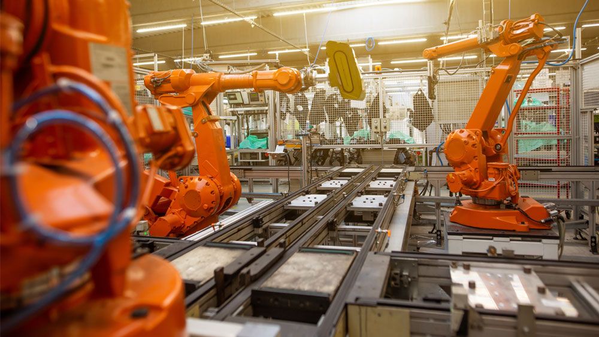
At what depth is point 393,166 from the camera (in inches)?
252

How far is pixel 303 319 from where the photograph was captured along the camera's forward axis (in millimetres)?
1641

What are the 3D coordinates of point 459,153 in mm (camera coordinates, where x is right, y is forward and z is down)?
(1536, 3742, -144)

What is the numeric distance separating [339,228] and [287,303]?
1392 mm

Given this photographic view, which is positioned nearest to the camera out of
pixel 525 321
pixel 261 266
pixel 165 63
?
pixel 525 321

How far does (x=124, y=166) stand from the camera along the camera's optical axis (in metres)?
0.84

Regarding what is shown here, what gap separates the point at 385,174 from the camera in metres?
5.63

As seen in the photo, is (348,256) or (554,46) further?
(554,46)

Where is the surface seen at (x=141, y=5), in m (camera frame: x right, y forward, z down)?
(-4.87, 11.95, -5.01)

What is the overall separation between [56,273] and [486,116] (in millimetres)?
3858

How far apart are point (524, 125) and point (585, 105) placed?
92 cm

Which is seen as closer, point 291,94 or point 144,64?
point 291,94

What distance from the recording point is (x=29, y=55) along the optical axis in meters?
0.93

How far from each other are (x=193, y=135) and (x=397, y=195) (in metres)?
2.26

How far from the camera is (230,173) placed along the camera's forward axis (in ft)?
14.9

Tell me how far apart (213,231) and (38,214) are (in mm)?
2105

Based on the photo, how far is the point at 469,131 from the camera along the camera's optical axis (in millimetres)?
3764

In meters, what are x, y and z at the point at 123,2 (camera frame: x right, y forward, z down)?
(-0.50, 1.10, -0.47)

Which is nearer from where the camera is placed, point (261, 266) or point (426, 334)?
point (426, 334)

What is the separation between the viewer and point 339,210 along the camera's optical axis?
10.4 feet

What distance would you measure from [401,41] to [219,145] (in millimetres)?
10998

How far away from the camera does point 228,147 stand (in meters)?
10.2

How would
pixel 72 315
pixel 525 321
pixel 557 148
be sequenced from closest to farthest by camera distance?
1. pixel 72 315
2. pixel 525 321
3. pixel 557 148
